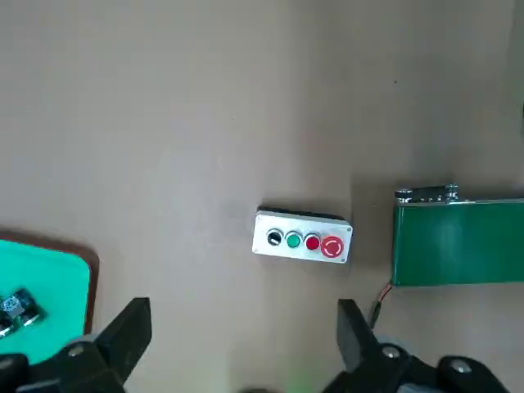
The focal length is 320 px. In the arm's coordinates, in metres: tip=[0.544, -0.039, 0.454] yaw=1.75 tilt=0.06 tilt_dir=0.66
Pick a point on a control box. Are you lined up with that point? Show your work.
Control box: at (299, 235)
Spot straight below the gripper: (256, 184)
Offset right in the image ≈ 0.074 m
Offset up in the image ≈ -0.079 m
Image right, in the arm's axes = (cos(yaw), sin(yaw)) = (cos(1.75), sin(1.75)) = (-0.178, 0.984)
Image up, in the arm's axes = (-sin(yaw), cos(yaw)) = (-0.984, -0.178)
Move = offset right × image right + offset up × image up = 0.074 × (-0.178, 0.984) + (-0.079) × (-0.984, -0.178) = (0.065, 0.087) m
Target = tip + move = (0.544, -0.039) + (0.065, 0.087) = (0.609, 0.048) m
Distance to move = √(0.065² + 0.087²) = 0.109 m
Lined up (within 0.02 m)? 0.109 ≥ 0.02, so no
